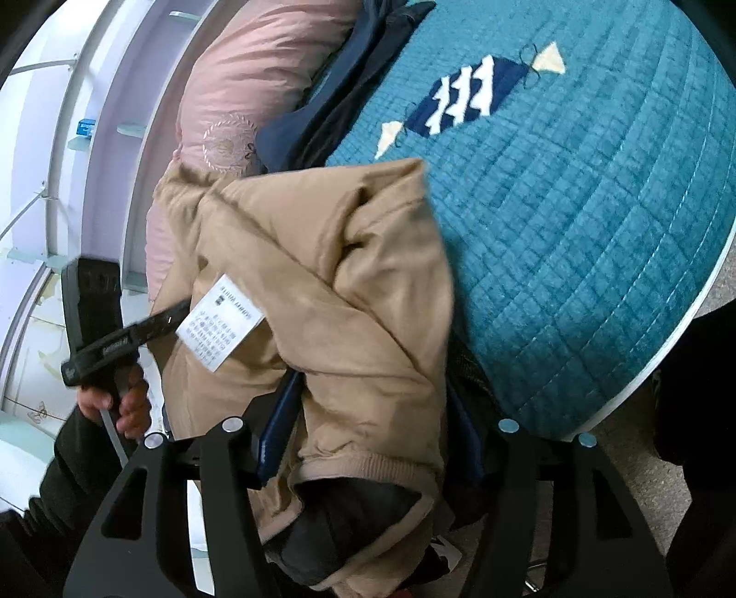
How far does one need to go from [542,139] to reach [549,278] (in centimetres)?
7.1

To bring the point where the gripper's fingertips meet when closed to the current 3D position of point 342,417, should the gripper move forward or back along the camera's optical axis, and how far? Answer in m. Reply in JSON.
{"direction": "back", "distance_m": 0.040}

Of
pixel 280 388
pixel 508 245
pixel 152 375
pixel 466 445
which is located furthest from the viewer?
pixel 152 375

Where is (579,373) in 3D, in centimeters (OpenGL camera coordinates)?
(8.1, -2.8, -8.2)

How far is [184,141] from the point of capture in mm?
424

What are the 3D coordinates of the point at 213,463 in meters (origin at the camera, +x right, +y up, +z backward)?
(-0.039, -0.042, -0.055)

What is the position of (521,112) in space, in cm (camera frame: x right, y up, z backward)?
(8.4, 10.2, -11.2)

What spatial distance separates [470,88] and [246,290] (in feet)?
0.61

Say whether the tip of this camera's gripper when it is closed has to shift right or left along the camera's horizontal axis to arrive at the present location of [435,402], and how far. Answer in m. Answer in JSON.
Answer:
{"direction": "right", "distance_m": 0.022}

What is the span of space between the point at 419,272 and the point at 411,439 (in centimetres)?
5.7

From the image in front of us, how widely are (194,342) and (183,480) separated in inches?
2.99

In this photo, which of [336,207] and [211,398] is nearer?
[336,207]

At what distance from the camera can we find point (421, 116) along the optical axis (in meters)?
0.17

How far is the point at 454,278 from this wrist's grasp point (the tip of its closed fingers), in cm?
6.4

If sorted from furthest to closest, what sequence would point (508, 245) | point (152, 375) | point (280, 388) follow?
1. point (152, 375)
2. point (508, 245)
3. point (280, 388)

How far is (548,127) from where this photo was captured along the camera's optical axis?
99 mm

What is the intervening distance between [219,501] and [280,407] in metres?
0.04

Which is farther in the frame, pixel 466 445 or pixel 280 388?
pixel 280 388

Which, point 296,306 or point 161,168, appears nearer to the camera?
point 296,306

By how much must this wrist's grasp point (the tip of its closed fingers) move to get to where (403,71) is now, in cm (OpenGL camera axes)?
(3.4, 25.5, -7.5)

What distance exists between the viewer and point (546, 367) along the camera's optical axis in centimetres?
9.4

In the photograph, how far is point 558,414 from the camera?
0.09 metres

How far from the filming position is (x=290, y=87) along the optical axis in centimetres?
37.0

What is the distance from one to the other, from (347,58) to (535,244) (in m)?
0.37

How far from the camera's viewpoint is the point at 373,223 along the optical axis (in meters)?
0.10

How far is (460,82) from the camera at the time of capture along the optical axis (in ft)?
0.48

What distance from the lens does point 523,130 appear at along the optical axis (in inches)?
4.38
